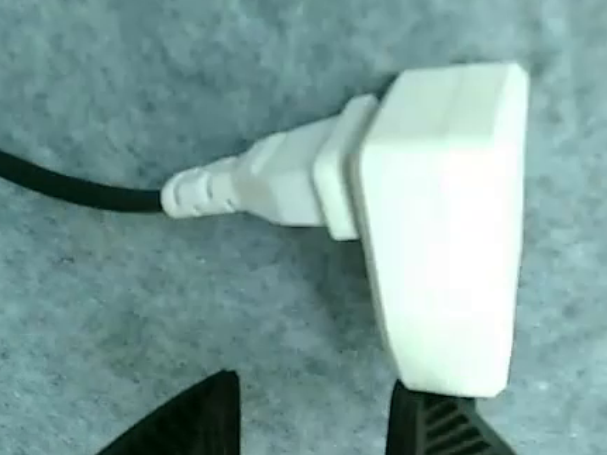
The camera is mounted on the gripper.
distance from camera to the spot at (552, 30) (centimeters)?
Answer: 9.9
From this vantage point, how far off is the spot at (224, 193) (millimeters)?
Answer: 110
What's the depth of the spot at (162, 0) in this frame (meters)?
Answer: 0.112
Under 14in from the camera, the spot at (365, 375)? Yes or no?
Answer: Yes.
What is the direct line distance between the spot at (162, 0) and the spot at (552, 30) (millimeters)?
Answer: 64
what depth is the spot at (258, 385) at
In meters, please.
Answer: 0.157
